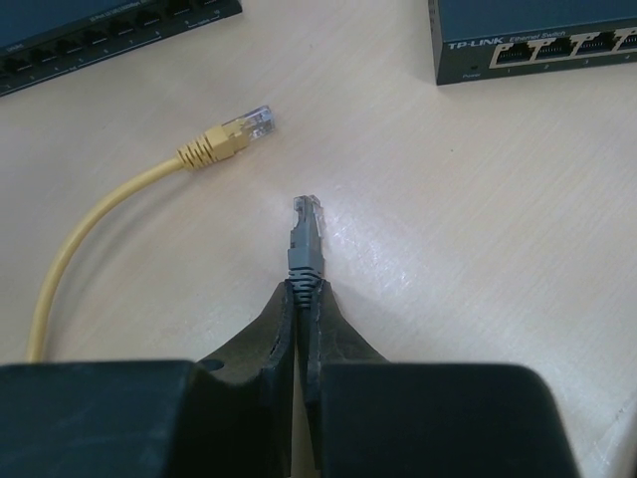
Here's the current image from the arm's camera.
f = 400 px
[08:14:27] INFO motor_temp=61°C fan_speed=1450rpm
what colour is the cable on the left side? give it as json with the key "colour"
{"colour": "yellow"}
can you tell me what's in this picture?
a dark gripper is holding a grey network plug over a pale table, with a yellow network cable and two dark network switches nearby.
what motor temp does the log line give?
the log line gives a motor temp of 61°C.
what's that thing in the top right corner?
a tp-link ethernet switch
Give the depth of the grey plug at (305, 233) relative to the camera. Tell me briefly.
The depth is 146 millimetres.
